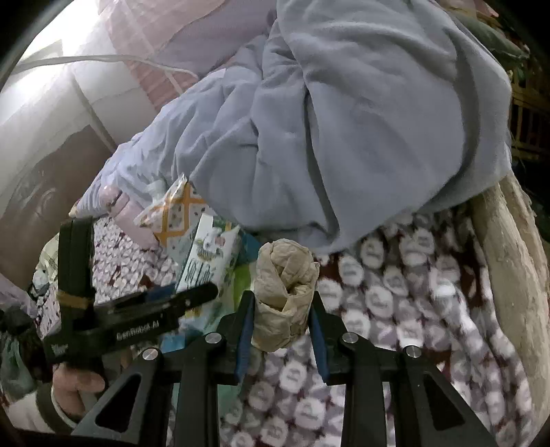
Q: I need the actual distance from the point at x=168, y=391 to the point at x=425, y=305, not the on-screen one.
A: ~18.1 cm
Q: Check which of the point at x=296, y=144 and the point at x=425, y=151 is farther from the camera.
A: the point at x=296, y=144
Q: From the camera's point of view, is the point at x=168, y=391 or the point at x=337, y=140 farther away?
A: the point at x=337, y=140
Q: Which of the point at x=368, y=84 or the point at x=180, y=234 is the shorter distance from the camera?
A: the point at x=368, y=84
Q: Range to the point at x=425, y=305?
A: ~13.7 cm
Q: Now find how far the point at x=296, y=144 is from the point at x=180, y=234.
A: ~17.1 cm
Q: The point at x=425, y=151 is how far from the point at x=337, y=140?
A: ~6.5 cm
